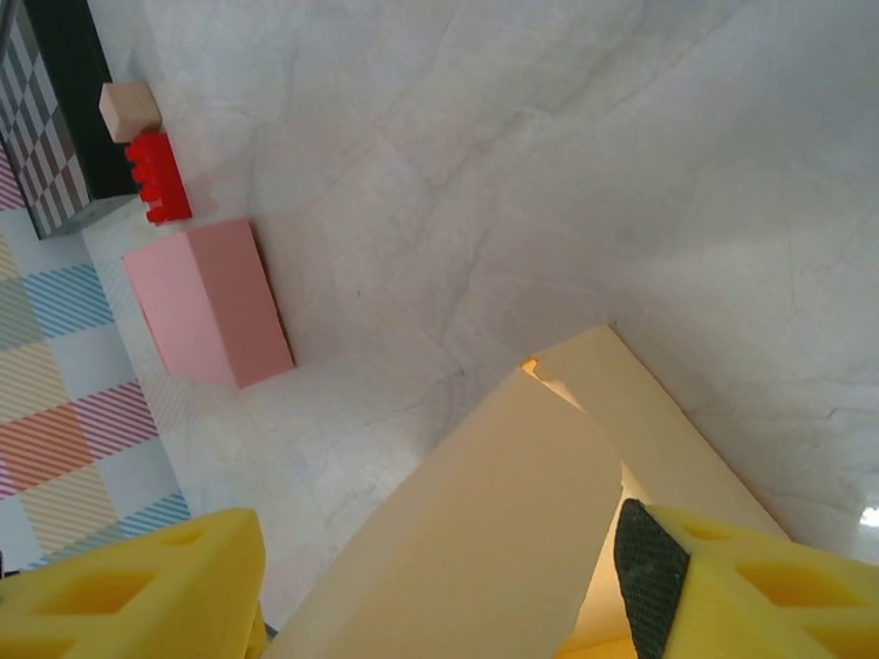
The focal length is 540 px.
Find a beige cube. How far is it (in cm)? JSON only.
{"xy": [129, 107], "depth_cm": 38.6}
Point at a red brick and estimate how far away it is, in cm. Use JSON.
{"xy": [157, 176], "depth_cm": 39.9}
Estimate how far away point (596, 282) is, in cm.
18.2
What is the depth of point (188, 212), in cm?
41.3
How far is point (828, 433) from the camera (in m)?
0.145
